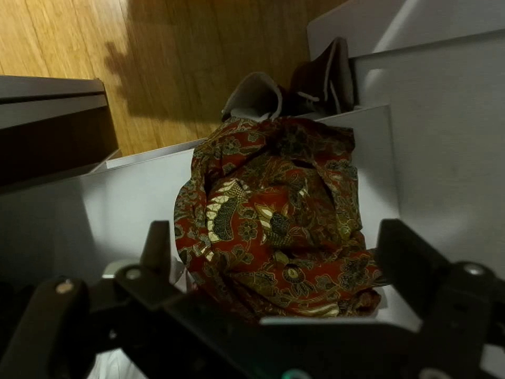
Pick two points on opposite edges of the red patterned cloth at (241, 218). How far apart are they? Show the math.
Physical size ≈ 30.8 cm
Edge pixels: (175, 221), (358, 214)
Size in pixels = sqrt((358 - 175)^2 + (221 - 214)^2) = 183 px
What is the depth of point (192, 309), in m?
0.093
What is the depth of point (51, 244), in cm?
89.3
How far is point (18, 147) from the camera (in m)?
1.186
